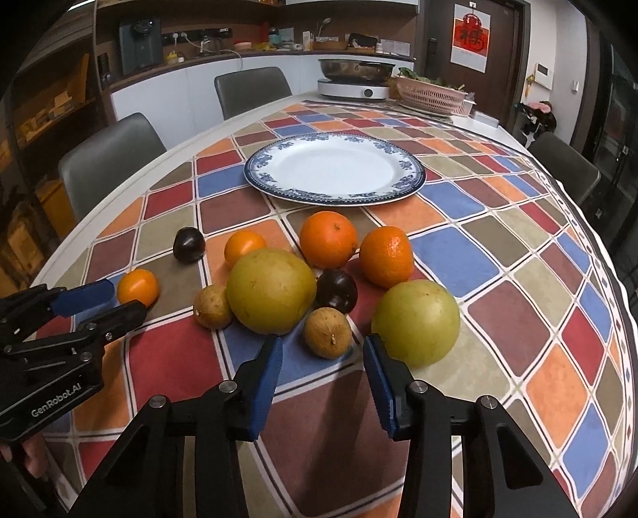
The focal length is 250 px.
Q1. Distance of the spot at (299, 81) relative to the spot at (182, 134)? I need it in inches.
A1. My estimate is 46.0 inches.

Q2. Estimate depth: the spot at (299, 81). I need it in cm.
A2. Estimated at 147.0 centimetres.

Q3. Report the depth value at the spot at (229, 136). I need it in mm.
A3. Looks like 402 millimetres.

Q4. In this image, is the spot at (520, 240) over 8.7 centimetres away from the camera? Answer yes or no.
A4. Yes.

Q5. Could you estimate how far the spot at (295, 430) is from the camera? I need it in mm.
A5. It's about 106 millimetres away.

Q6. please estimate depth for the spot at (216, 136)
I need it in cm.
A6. Around 40.8 centimetres.

